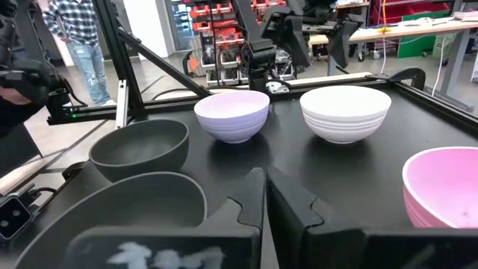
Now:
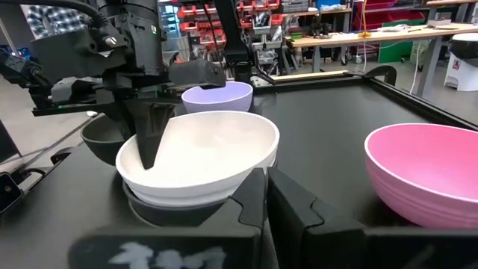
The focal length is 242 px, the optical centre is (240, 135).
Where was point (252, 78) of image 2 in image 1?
[267, 84]
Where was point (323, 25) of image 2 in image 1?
[339, 20]
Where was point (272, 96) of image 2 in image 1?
[288, 103]
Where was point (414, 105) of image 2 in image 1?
[447, 113]
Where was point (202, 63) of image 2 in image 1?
moved
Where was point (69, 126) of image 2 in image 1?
[86, 127]
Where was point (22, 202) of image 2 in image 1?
[32, 224]
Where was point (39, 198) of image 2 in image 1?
[49, 221]
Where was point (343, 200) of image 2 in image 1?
hidden
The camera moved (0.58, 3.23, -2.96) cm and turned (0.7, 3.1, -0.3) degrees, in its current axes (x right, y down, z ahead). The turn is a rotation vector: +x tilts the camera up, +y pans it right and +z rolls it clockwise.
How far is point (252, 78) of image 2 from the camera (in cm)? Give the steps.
Match in image 1: (267, 84)
Lens distortion: small
Without the rotation = (267, 84) rotated by (-0.7, -3.1, 0.3) degrees = (254, 87)
Shift in y = 87 - 78 = 9 px, too small to triangulate
Estimated depth ≈ 75.4 cm
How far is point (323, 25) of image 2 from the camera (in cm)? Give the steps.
Match in image 1: (339, 20)
Lens distortion: small
Without the rotation = (339, 20) rotated by (-0.7, -3.1, 0.3) degrees = (324, 26)
Shift in x = 324 - 323 = 1 px, too small to triangulate
Estimated depth ≈ 244.2 cm
